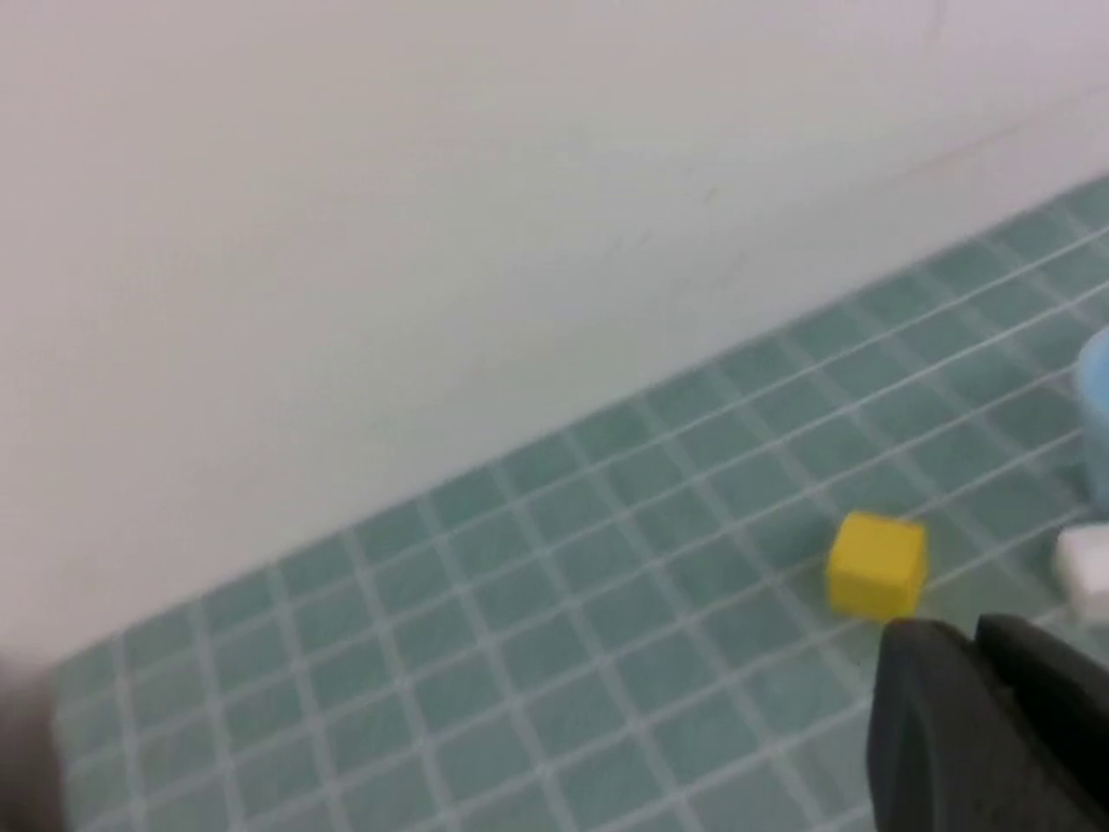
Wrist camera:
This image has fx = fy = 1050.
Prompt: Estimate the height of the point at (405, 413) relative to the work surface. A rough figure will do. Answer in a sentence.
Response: It's 6 centimetres up.

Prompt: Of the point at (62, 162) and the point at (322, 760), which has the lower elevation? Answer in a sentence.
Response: It's the point at (322, 760).

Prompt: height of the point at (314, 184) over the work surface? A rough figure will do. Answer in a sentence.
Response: It's 21 centimetres up.

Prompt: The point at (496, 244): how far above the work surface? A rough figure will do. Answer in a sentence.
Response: It's 14 centimetres up.

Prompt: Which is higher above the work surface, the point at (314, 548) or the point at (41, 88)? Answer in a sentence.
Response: The point at (41, 88) is higher.

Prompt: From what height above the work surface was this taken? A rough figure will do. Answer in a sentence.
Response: It's 44 centimetres up.

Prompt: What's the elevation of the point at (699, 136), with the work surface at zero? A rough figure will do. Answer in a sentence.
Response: Its height is 15 centimetres.

